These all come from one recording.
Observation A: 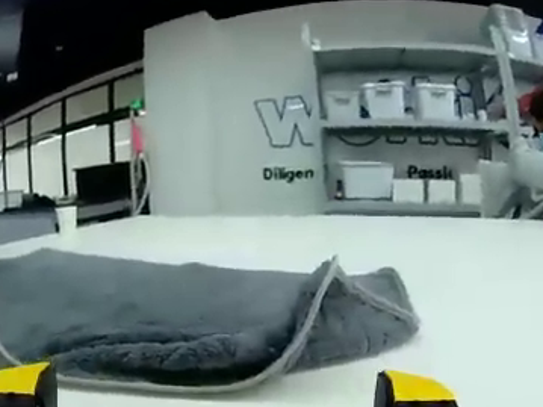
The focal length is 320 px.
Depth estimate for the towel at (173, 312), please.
Maybe 0.3 m.
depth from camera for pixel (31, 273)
Around 0.4 m.
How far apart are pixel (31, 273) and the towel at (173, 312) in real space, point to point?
It's about 0.3 m.
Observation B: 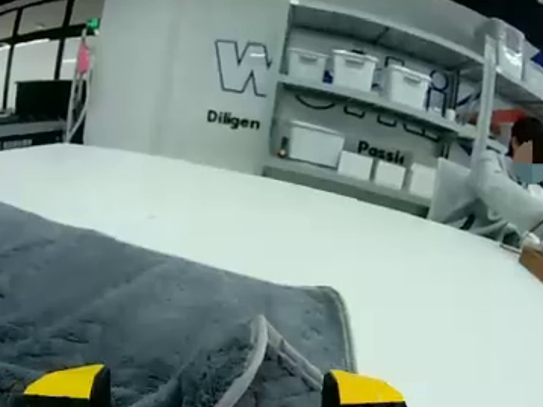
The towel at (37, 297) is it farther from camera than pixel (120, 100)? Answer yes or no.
No
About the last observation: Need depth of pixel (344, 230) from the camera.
Around 0.6 m.
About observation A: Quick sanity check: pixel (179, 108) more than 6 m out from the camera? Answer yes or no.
No
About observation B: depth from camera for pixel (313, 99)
Approximately 2.6 m.
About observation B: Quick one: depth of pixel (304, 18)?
It's about 2.1 m away.
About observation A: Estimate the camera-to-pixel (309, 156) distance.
2.8 m, roughly.
